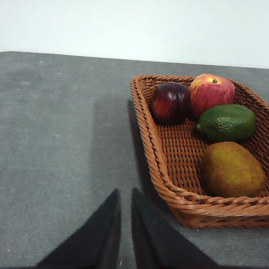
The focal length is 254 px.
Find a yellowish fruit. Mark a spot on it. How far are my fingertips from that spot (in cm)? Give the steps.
Where the fingertips would meet: pixel (128, 195), depth ≈ 12.3 cm
Yellowish fruit: pixel (232, 169), depth ≈ 25.2 cm
Ahead = object depth - fingertip depth = 25.2 - 12.3 = 12.9 cm
Right of the fingertips ≈ 10.4 cm
Down from the fingertips ≈ 0.5 cm
Total distance = √(ahead² + right² + down²) = √(12.9² + 10.4² + 0.5²) = 16.6 cm
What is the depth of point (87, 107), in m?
0.448
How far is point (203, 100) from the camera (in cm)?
37.7
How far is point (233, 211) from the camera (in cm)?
19.9
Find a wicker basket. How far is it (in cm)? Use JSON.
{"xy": [167, 185], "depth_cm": 20.7}
